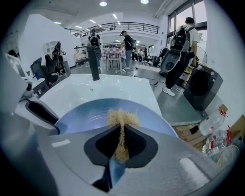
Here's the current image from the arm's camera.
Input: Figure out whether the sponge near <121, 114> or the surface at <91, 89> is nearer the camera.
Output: Should be the sponge near <121, 114>.
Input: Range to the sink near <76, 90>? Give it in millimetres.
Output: 240mm, roughly.
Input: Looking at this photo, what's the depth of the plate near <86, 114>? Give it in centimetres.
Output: 11.5cm.
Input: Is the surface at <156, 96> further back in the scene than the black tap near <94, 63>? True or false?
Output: true
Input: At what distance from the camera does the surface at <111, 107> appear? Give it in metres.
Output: About 0.134m.
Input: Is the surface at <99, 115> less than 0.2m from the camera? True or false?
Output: true
